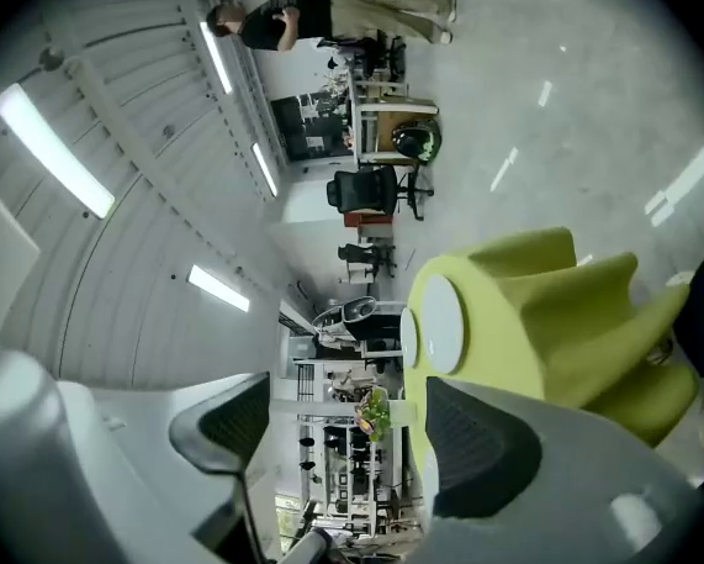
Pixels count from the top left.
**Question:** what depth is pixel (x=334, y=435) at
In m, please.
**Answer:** ~2.520 m

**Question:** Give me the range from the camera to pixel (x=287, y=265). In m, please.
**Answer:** ~5.238 m

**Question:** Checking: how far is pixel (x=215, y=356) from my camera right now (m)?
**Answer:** ~2.214 m

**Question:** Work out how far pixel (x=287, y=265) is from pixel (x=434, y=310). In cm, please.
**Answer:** ~534.8 cm

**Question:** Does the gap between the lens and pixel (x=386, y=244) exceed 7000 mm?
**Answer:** no

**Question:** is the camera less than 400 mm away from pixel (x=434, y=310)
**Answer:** yes

